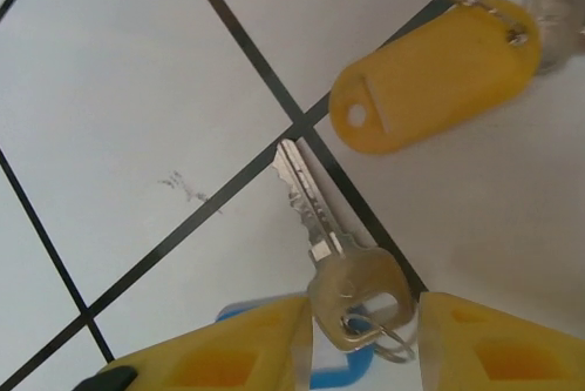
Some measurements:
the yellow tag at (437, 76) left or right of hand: Right.
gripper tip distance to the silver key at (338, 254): 2.1 cm.
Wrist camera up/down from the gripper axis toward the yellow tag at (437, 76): Up.
